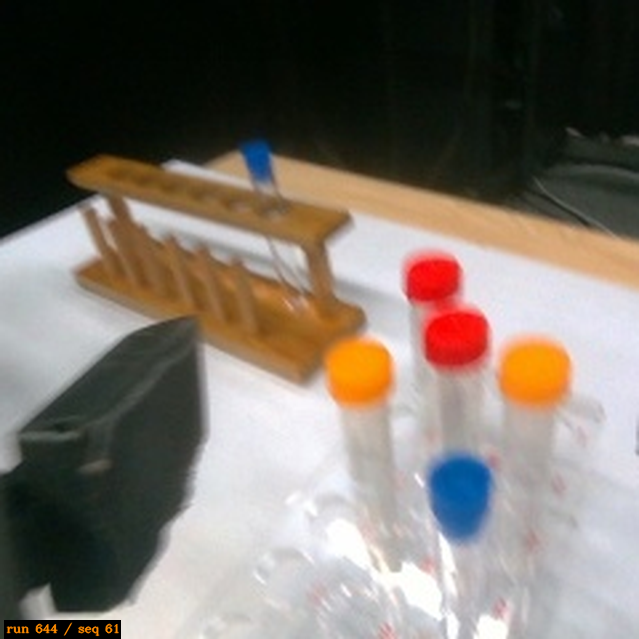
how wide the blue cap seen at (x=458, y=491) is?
Around 1.5 cm, I'd say.
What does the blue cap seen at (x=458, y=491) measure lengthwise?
2.3 cm, roughly.
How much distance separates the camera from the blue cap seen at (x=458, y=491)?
14.3 cm or so.
